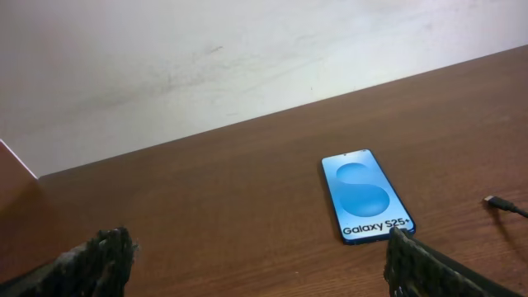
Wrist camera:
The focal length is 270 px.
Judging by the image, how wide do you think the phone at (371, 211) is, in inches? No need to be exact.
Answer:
3 inches
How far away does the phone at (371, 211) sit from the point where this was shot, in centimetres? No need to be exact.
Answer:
30 centimetres
